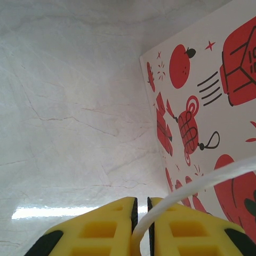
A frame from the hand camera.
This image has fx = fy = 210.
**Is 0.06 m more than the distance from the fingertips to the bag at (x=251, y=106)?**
nope

